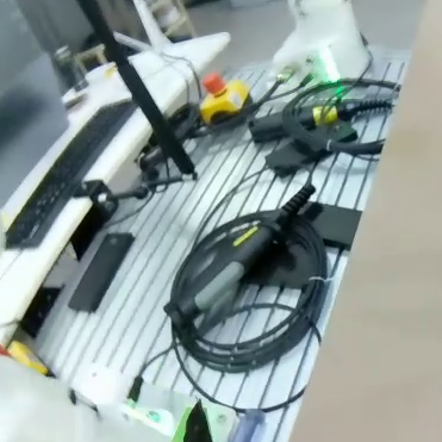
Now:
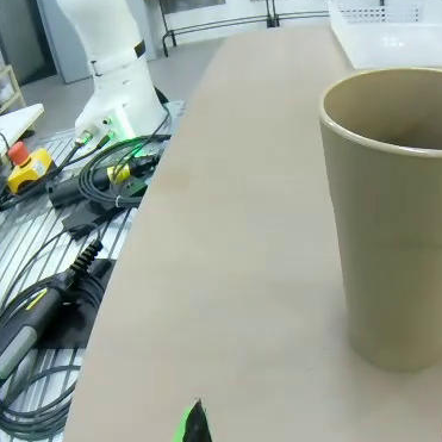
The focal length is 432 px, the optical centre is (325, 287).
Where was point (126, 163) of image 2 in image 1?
[334, 106]
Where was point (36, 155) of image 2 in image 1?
[232, 86]
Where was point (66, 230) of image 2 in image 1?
[269, 167]
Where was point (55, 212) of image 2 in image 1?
[254, 146]
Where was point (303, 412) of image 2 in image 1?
out of view
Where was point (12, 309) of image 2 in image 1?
[211, 240]
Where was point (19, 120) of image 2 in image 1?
[205, 48]
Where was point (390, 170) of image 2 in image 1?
out of view
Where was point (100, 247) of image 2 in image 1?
[313, 190]
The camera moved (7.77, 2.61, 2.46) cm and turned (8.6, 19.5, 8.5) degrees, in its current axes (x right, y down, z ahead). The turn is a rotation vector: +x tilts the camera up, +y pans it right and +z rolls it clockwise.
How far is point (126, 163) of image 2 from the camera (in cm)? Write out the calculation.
Match in image 1: (334, 106)
Lens distortion: too large to triangulate
Depth: about 67.7 cm
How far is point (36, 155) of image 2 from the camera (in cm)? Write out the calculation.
Match in image 1: (232, 86)
Lens distortion: too large to triangulate
Depth: about 67.5 cm
